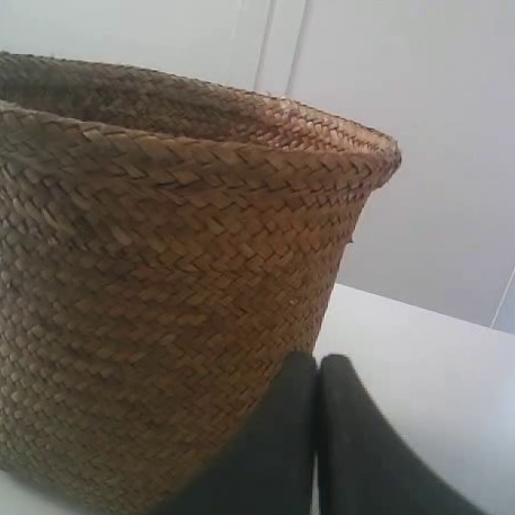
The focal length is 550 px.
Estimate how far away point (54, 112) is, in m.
0.379
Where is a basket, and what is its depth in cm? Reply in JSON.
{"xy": [151, 283], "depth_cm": 25.2}
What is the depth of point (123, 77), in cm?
41.2
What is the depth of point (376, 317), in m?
0.683
